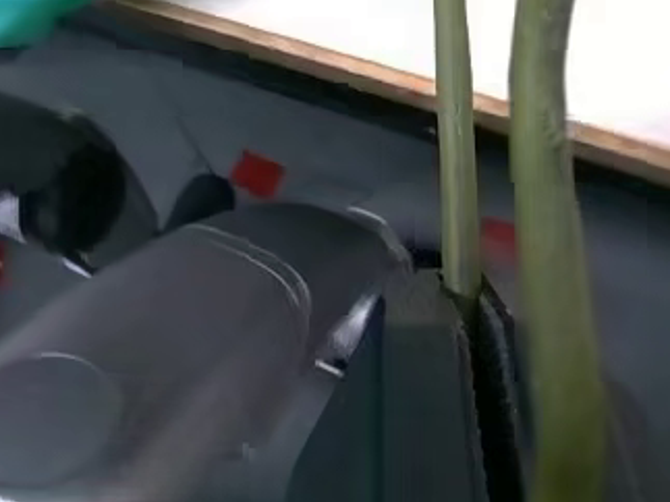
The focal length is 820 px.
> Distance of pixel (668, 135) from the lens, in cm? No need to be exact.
15
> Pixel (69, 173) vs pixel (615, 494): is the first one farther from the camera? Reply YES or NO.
YES.
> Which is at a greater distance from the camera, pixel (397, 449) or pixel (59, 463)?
pixel (59, 463)
